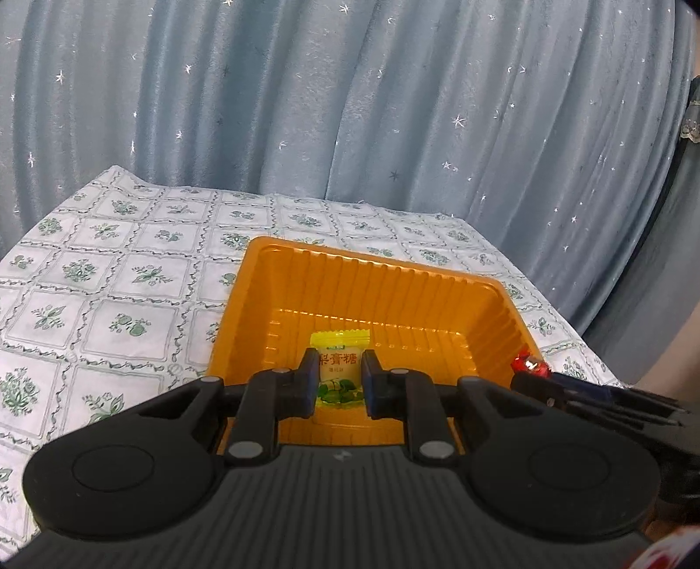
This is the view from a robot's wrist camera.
farther from viewpoint the spot at pixel <133, 312> vs the spot at pixel <230, 110> ... The spot at pixel <230, 110>.
estimated depth of the spot at pixel <247, 362> ... 227 mm.
z offset the spot at pixel <106, 122> from the spot at pixel <147, 246> ... 85 mm.
the spot at pixel <279, 507> observed depth ... 45 mm.
